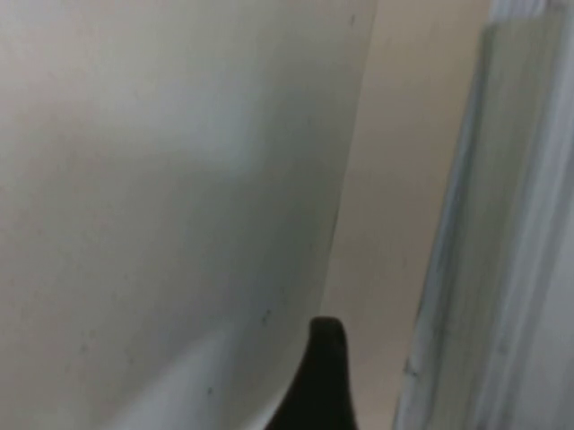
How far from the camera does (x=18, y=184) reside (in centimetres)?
6.7

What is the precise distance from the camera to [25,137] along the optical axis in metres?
0.067

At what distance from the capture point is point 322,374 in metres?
0.087

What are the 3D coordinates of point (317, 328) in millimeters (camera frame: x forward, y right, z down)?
(106, 7, 21)

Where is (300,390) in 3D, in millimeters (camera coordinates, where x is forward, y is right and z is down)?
(83, 3, 26)

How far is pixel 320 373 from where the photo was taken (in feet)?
0.287

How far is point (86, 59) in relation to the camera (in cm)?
7.2

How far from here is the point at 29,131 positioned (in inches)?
2.64

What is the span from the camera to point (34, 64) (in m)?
0.066

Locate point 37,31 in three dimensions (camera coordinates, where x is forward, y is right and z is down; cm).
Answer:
(6.5, -2.9, -2.3)

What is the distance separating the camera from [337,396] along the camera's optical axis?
81mm

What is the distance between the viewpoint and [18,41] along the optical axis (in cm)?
6.3
